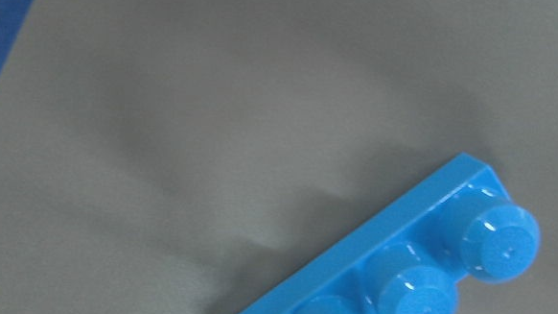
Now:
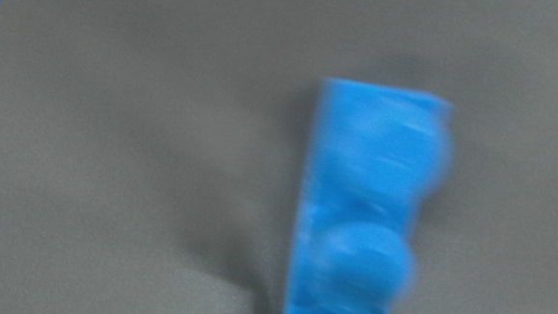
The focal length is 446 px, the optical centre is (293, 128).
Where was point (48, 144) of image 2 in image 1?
[66, 121]
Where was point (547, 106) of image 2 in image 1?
[518, 116]
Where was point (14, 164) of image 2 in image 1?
[32, 138]
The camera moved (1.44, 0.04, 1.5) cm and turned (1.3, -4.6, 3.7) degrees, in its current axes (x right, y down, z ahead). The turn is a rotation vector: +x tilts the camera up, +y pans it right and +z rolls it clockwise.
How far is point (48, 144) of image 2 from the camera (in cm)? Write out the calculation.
Same point in image 1: (66, 121)
Lens distortion: small
Without the rotation = (66, 121) rotated by (-1.3, 4.6, -3.7) degrees = (110, 144)
Parallax in x = 110 − 48 = 62 px
Pixels from centre = 110 − 293 = -183 px
Depth = (focal length × move right − pixels from centre × move ahead) / parallax = (446 × 1.44 − (-183) × 1.5) / 62 = (642.24 − (-274.5)) / 62 = 916.74 / 62 = 14.8 cm
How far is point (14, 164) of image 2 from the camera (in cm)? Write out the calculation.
Same point in image 1: (32, 138)
Lens distortion: small
Without the rotation = (32, 138) rotated by (-1.3, 4.6, -3.7) degrees = (79, 163)
Parallax in x = 79 − 14 = 65 px
Pixels from centre = 79 − 293 = -214 px
Depth = (focal length × move right − pixels from centre × move ahead) / parallax = (446 × 1.44 − (-214) × 1.5) / 65 = (642.24 − (-321)) / 65 = 963.24 / 65 = 14.8 cm
